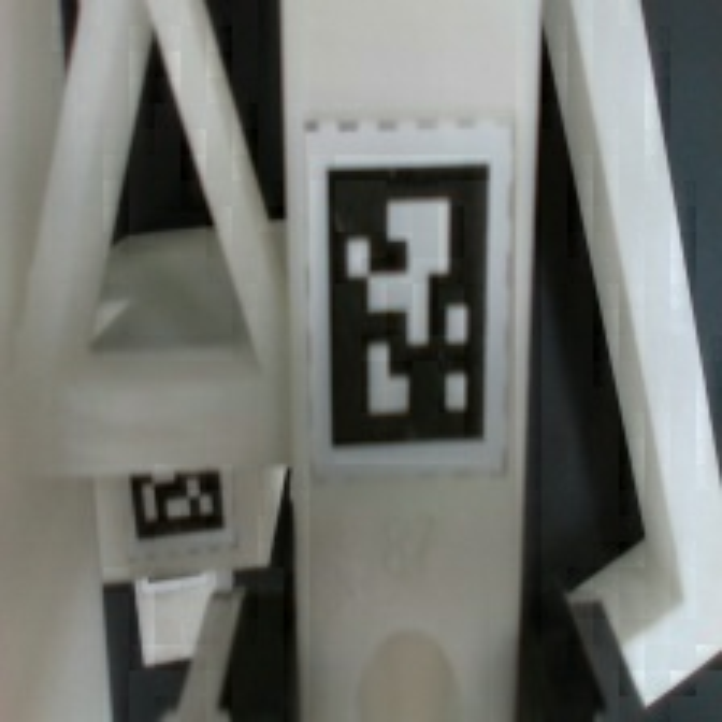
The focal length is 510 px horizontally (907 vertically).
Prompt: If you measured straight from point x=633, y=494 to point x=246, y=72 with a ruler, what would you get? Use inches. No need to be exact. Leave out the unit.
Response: 8

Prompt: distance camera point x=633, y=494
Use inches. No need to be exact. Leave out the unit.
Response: 9

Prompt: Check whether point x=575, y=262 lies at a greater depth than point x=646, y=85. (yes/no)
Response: Yes

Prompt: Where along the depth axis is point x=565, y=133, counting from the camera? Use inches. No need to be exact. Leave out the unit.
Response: 8

